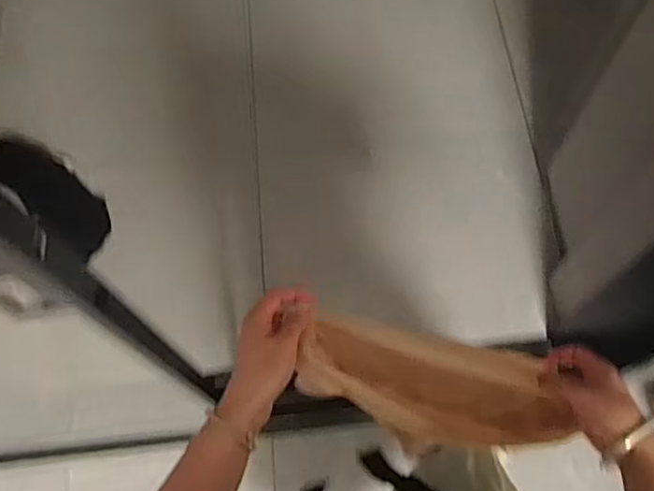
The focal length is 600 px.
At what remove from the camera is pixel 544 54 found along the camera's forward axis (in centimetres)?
200.1

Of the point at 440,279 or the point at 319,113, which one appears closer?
the point at 440,279

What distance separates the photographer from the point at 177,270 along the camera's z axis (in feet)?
5.37

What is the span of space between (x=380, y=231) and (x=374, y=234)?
0.065ft

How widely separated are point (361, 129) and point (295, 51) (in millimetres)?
349

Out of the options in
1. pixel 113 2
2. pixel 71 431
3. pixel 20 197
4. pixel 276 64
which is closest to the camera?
pixel 71 431

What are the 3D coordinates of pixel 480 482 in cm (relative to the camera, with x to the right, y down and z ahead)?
(20.5, 31.3, 79.3)

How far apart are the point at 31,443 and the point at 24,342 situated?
243 mm

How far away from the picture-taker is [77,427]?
1.48 meters

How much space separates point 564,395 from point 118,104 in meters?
1.75

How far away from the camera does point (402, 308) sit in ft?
5.37

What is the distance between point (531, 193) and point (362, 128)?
51.6 cm

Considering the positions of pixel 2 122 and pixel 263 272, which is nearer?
pixel 263 272

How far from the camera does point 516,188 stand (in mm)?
1604

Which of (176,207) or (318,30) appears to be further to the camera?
(318,30)

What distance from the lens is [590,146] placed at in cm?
125.8

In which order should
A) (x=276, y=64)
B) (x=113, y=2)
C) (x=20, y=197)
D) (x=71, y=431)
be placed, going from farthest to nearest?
(x=113, y=2) > (x=276, y=64) > (x=20, y=197) > (x=71, y=431)

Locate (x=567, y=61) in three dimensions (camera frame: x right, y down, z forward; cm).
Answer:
(81.2, -62.1, 199.9)

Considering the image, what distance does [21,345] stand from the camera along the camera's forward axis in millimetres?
1530

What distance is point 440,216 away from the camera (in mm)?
1659

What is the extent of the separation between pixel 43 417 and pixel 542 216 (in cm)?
135.0

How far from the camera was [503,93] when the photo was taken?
172.1cm

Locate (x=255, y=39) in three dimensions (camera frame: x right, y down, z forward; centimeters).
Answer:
(-22.4, -65.3, 192.4)
